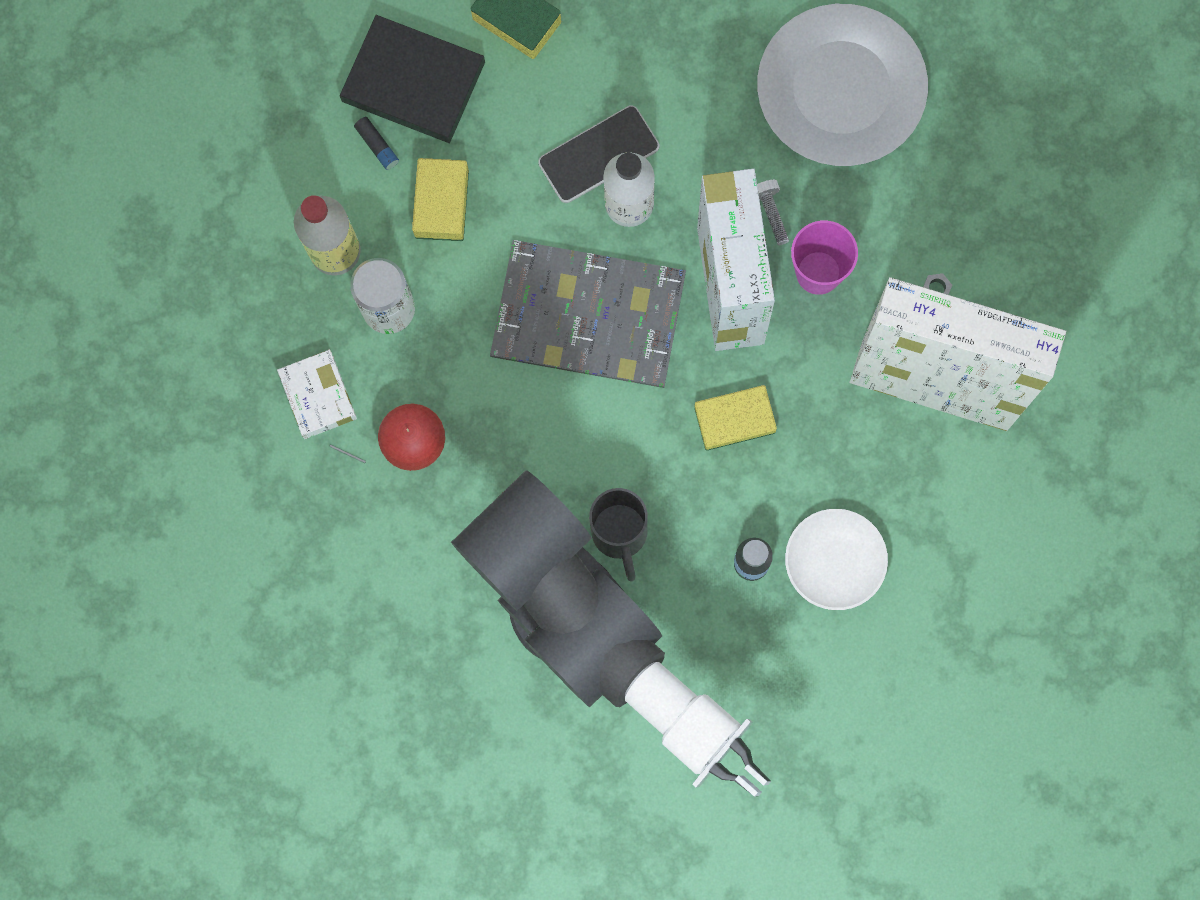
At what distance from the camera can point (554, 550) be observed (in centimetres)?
232.1

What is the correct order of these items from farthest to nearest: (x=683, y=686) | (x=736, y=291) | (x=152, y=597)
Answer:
(x=152, y=597) → (x=736, y=291) → (x=683, y=686)

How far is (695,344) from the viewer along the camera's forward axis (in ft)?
8.971

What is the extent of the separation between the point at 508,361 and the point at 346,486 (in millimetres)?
252

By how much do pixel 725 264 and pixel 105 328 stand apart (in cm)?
79.5

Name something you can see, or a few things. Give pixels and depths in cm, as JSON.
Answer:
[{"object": "box", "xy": [735, 259], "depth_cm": 252.4}, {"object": "can", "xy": [382, 295], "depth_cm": 262.7}]

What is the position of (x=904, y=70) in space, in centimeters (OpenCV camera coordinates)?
(38.4, -47.8, 278.3)

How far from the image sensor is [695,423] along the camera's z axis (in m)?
2.716

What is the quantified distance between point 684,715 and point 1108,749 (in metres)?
0.601

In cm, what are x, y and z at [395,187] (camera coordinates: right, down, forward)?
(-25.7, -33.0, 277.9)

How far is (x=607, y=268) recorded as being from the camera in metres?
2.744

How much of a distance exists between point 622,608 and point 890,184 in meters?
0.731

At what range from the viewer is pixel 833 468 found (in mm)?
2703

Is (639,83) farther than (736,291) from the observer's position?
Yes

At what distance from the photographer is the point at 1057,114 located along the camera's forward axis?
2.780 metres

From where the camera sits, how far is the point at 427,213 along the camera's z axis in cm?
273.4

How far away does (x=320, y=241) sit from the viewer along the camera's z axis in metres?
2.625

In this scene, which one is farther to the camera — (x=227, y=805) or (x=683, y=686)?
(x=227, y=805)
